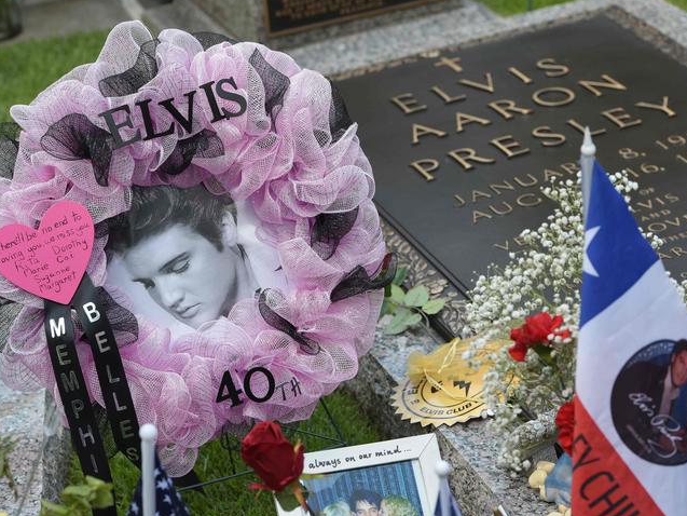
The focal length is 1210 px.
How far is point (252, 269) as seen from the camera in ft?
9.02

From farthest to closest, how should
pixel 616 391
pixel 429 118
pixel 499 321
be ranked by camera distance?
1. pixel 429 118
2. pixel 499 321
3. pixel 616 391

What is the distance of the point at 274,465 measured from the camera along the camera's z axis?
6.62 feet

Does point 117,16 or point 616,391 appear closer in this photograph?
point 616,391

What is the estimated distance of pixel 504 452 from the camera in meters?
2.64

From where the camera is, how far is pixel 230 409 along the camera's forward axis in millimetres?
2652

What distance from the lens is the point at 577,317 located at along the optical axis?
2403 millimetres

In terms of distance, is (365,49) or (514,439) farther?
(365,49)

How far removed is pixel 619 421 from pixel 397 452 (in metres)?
0.74

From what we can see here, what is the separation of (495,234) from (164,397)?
130cm

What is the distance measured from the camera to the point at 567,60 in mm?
4477

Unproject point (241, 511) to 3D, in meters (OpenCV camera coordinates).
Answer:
(-0.25, 0.61, 2.92)

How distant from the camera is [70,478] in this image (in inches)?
124

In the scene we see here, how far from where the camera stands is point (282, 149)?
8.86 ft

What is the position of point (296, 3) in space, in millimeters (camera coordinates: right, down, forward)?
(-206, -1100, 5256)

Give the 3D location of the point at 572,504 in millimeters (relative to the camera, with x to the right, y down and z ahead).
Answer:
(405, 436, 2148)

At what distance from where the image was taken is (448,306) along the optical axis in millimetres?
3273

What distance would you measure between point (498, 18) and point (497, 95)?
0.93 meters

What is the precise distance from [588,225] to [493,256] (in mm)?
1390

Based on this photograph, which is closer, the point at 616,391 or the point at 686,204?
the point at 616,391

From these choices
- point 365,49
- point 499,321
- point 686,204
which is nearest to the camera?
point 499,321

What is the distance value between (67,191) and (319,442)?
95 centimetres

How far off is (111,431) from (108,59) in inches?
31.6
